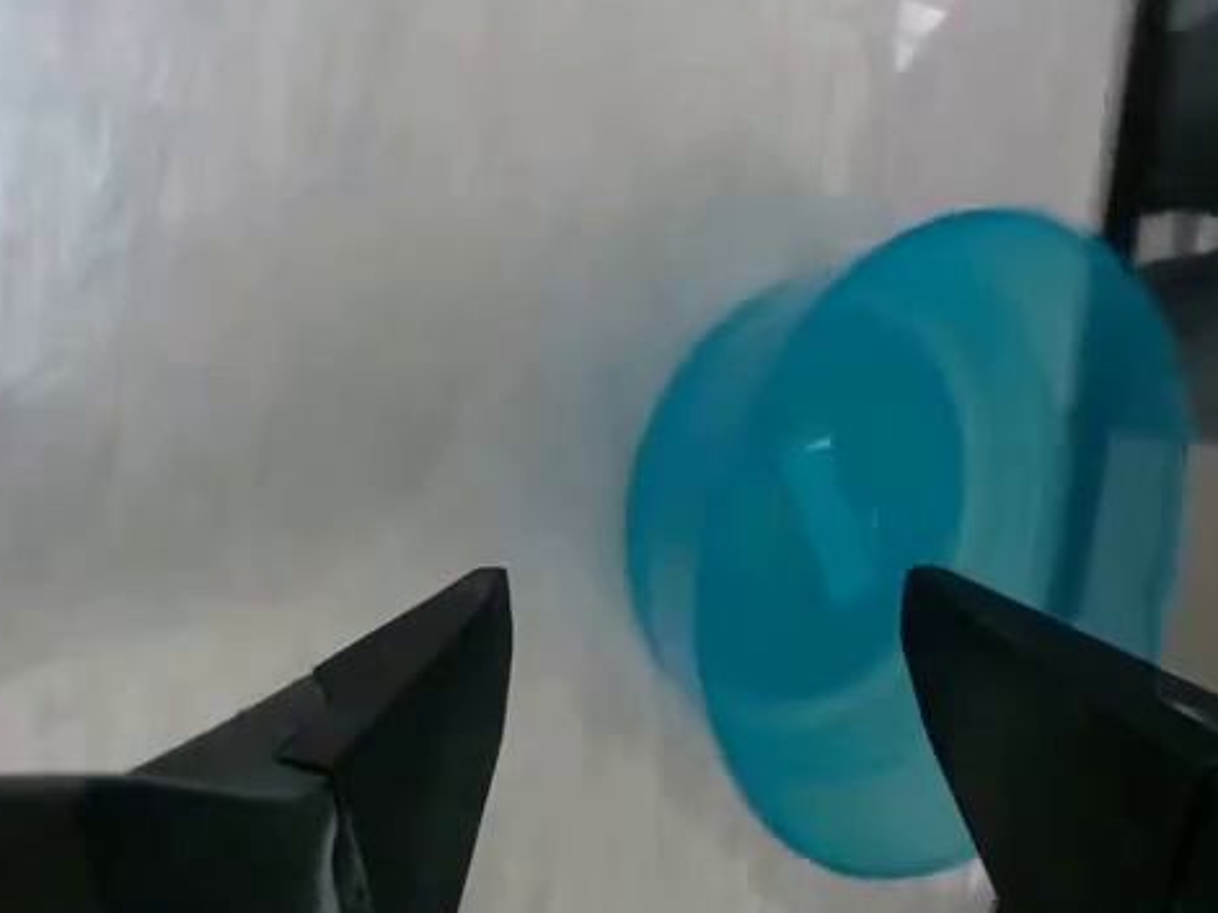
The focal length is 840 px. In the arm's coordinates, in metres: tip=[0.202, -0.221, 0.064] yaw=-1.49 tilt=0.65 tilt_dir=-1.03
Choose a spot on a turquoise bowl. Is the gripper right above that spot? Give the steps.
Turquoise bowl: at (908, 536)
Where the gripper would land: (454, 526)
Error right in the image ~ 0.100 m
Error up in the image ~ -0.006 m
Image right, in the arm's axes = (cos(yaw), sin(yaw)) = (cos(-1.49), sin(-1.49)) = (0.081, -0.997)
Image up, in the arm's axes = (-sin(yaw), cos(yaw)) = (0.997, 0.081)
Move = error right * image right + error up * image up = 0.100 * (0.081, -0.997) + (-0.006) * (0.997, 0.081) = (0.002, -0.100) m
Goal = tip + move = (0.202, -0.221) + (0.002, -0.100) = (0.204, -0.321) m
Distance to move = sqrt(0.002**2 + (-0.100)**2) = 0.100 m
Lined up (within 0.02 m)? 0.100 >= 0.02, so no
